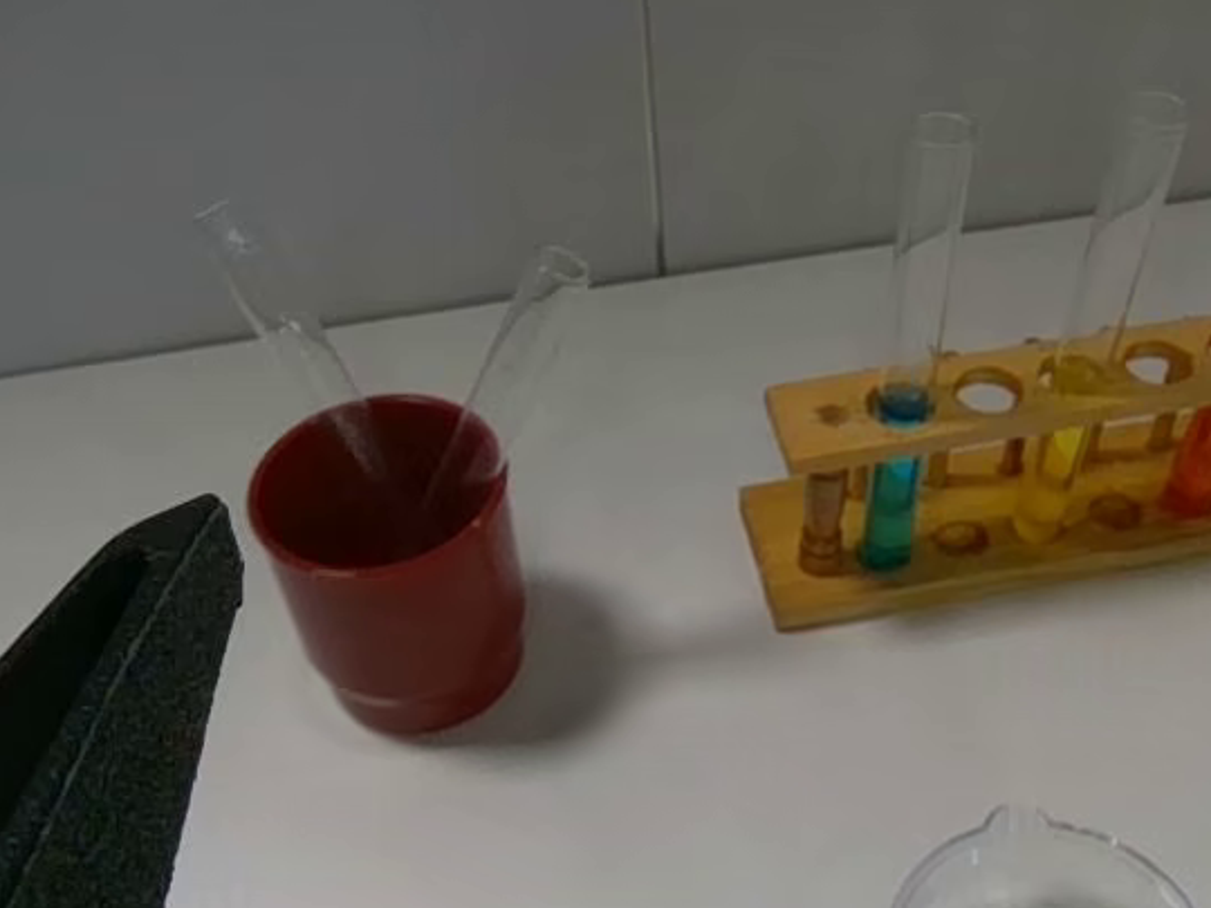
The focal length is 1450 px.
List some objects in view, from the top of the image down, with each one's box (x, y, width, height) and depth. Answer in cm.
- glass test tube: [419, 244, 171, 292], 59.1 cm
- red cup: [247, 395, 278, 340], 44.2 cm

